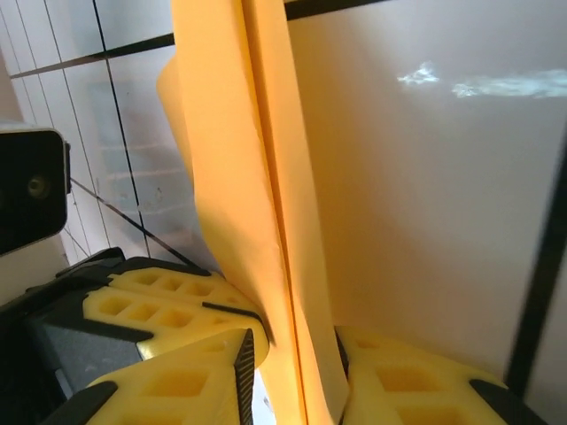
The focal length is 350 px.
**Which sits further from the lens, the spot at (x=60, y=90) or the folded layers at (x=239, y=159)?**
The spot at (x=60, y=90)

**Which is the closer of the two, the spot at (x=215, y=17) or the spot at (x=211, y=234)?**
The spot at (x=215, y=17)

**Which has the larger depth value, the spot at (x=156, y=248) or the spot at (x=368, y=57)?**
The spot at (x=156, y=248)

**Let me know the depth of the spot at (x=260, y=23). (Unit: cm) Roughly is fine.**
7 cm

**Tell me the distance from the viewpoint to the spot at (x=89, y=320). (Unit: cm) Roughly is fine.**
11 cm

